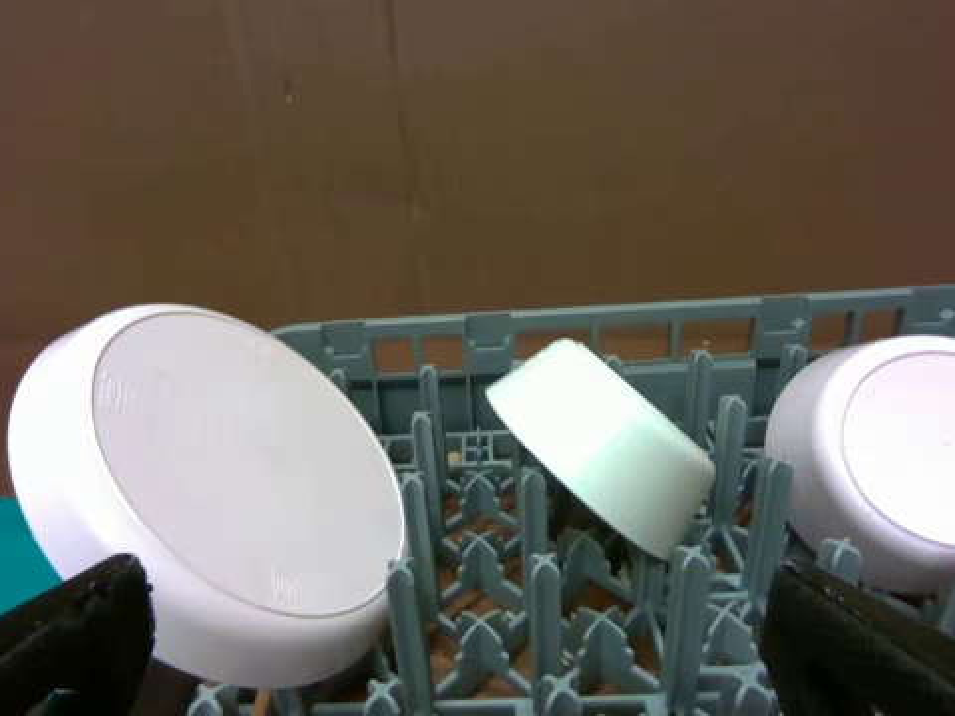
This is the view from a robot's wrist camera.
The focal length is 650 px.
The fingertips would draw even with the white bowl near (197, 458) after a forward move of 135 millimetres.
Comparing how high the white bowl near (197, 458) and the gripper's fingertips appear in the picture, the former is higher.
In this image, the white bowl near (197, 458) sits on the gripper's left.
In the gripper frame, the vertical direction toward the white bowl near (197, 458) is down.
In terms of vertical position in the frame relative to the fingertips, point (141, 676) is further down.
